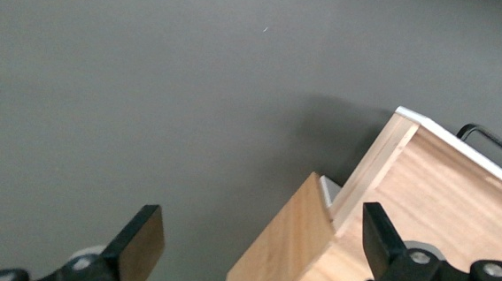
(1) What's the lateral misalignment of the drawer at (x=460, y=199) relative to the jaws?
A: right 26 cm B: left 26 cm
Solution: A: right 26 cm
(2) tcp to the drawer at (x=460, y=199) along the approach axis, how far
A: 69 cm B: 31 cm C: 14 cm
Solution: B: 31 cm
